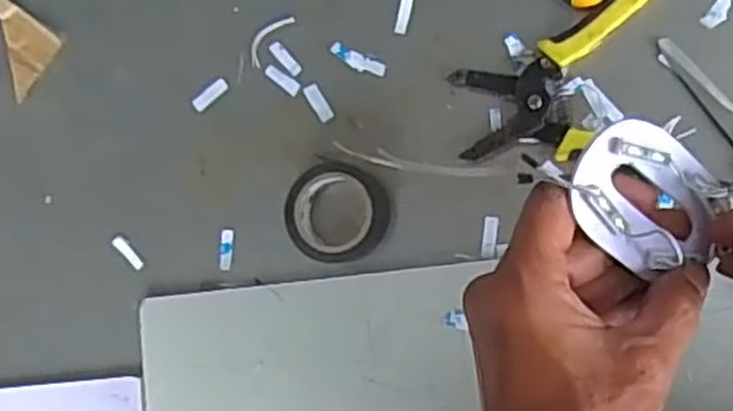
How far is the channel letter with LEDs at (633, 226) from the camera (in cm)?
33.2
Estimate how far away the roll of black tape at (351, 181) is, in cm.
49.1
